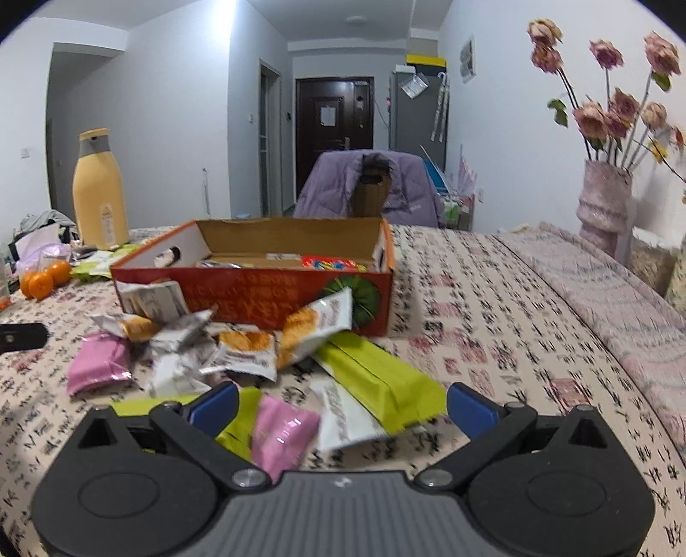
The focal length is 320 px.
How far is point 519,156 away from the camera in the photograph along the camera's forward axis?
1.188 m

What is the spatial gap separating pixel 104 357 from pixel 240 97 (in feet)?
10.583

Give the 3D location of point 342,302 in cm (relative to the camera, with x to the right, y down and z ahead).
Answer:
(-0.1, -0.6, 27.3)

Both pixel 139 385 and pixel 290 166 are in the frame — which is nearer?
pixel 139 385

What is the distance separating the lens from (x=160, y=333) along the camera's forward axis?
27.8 centimetres

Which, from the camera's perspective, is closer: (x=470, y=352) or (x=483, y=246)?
(x=470, y=352)

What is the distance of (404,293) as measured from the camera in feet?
1.336

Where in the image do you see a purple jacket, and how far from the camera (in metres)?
(325,187), 1.241 metres

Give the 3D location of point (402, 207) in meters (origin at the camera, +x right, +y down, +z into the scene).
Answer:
(0.234, -0.405, 1.211)

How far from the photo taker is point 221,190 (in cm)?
267.2

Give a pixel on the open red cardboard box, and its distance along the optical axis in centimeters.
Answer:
(275,291), 29.9 centimeters

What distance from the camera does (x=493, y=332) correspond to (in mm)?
324

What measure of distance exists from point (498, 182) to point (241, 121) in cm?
250.0

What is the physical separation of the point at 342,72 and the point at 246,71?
6.433ft

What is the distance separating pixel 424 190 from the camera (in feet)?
3.949

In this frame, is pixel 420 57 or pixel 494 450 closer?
pixel 494 450

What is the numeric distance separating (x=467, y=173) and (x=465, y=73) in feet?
2.722

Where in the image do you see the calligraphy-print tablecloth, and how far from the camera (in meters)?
(472,309), 0.372 meters

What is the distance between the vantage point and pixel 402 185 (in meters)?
1.193

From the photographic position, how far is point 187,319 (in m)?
0.289

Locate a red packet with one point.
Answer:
(332,262)
